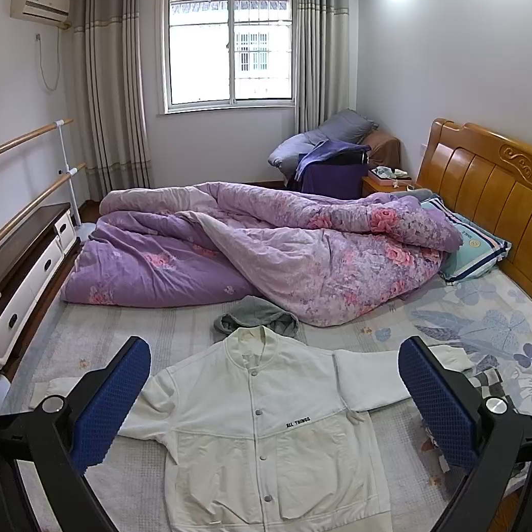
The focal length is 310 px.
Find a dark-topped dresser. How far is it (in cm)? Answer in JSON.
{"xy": [20, 270], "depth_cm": 144.1}
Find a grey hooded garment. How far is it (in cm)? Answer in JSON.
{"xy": [257, 318], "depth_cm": 93.7}
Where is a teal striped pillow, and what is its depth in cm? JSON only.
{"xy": [473, 249], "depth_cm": 117.2}
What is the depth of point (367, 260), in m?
1.044
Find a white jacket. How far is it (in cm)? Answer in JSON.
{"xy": [269, 448], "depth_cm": 61.0}
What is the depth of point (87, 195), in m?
2.948
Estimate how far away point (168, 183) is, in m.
3.185
